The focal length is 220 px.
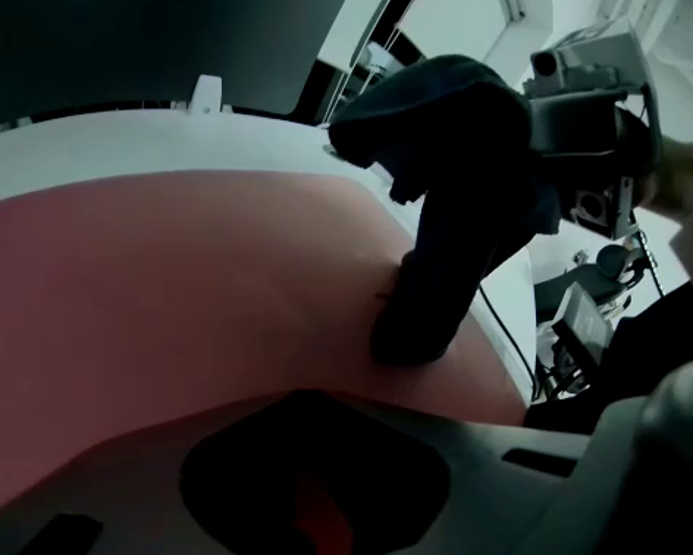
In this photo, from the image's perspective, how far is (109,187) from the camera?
103mm

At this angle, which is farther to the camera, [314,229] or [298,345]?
[314,229]

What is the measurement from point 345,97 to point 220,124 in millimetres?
631

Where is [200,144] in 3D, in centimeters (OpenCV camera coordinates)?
(-15.3, -15.0, 18.9)

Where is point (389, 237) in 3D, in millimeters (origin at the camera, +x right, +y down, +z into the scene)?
(51, -47, 260)

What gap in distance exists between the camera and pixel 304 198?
0.713 ft

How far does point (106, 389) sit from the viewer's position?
0.178ft

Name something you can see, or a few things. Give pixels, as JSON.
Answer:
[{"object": "dark cloth", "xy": [451, 203]}]

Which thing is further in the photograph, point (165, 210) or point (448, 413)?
point (448, 413)

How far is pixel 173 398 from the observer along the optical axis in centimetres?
7.1

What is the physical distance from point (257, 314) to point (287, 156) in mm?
234

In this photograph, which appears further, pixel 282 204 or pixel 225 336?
pixel 282 204

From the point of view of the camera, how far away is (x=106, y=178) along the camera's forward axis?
10.4 cm

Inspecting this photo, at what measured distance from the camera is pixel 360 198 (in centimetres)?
28.6

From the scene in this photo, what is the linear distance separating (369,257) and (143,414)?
0.201m

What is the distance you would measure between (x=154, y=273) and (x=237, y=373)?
7.4 cm

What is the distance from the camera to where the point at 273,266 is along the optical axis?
0.478 ft

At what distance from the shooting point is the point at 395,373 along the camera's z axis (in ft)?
0.489
